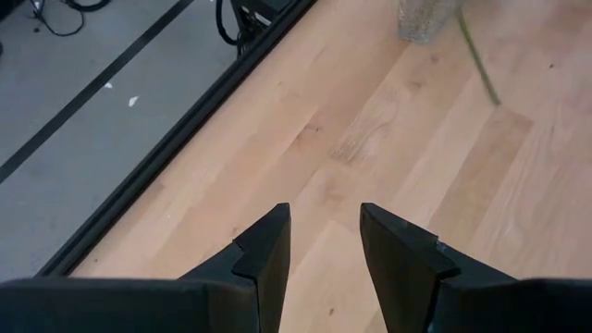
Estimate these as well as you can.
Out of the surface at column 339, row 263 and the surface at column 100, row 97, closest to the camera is the surface at column 339, row 263.
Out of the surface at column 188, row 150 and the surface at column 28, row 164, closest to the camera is the surface at column 188, row 150.
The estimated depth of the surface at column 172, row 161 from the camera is 15.3 inches.
